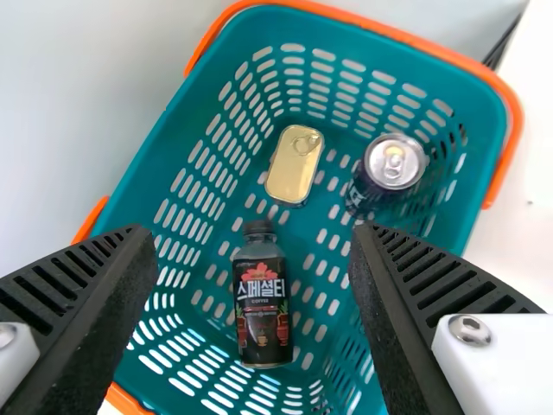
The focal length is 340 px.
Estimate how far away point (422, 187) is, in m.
0.36
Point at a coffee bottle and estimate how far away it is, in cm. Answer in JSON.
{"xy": [261, 298], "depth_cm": 36.8}
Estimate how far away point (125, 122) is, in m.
0.41
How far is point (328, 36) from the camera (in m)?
0.34
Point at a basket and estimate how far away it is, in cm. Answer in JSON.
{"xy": [186, 113], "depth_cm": 29.7}
